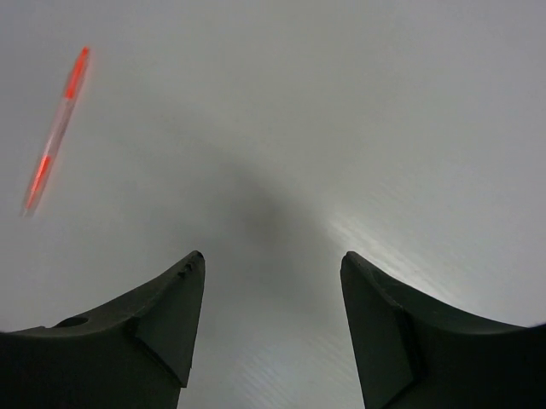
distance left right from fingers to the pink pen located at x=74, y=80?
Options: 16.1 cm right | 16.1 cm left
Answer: 16.1 cm left
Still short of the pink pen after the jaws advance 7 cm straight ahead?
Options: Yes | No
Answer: Yes
